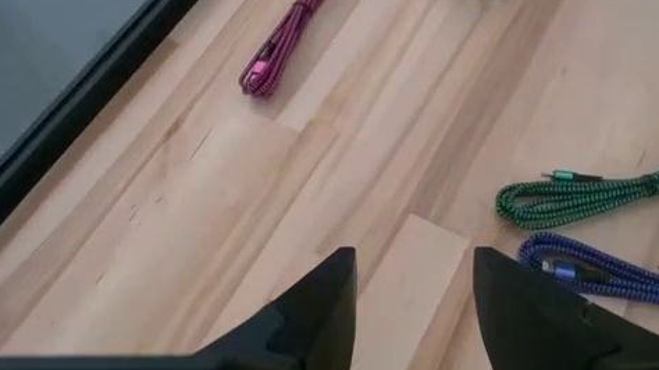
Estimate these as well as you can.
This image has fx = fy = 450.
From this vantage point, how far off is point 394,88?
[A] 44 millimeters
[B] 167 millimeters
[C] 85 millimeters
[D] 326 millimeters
[D]
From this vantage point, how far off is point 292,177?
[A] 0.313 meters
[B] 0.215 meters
[A]
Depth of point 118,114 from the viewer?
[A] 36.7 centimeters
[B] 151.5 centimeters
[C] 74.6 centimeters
[A]
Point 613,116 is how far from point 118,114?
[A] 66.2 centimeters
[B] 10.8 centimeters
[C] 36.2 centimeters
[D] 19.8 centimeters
[C]
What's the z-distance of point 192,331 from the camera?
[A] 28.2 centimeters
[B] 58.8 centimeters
[A]
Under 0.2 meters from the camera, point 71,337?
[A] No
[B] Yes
[A]
